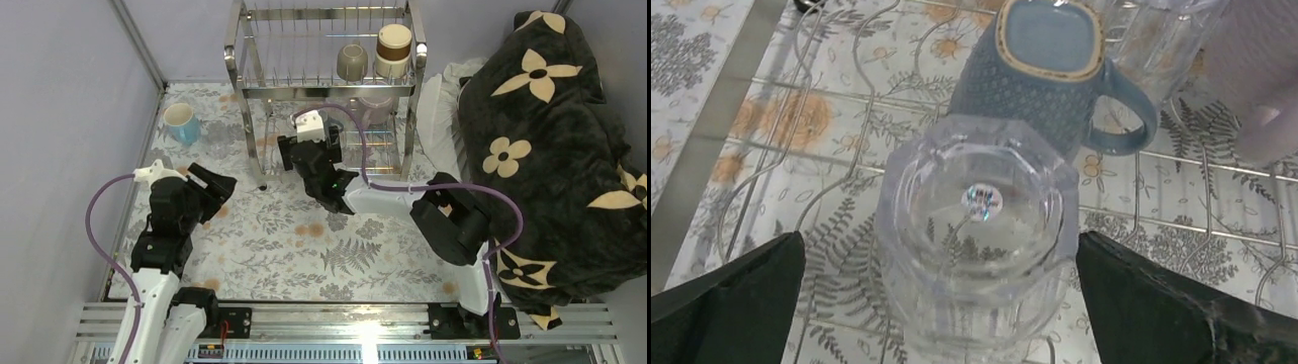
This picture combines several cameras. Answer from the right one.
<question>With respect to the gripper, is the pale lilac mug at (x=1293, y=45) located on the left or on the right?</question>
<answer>Right.</answer>
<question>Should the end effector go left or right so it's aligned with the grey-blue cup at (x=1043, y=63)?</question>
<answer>Right.</answer>
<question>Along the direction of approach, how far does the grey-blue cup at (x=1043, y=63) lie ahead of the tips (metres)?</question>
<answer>0.065 metres.</answer>
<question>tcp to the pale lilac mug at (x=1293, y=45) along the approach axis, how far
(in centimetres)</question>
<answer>10.9 centimetres.</answer>
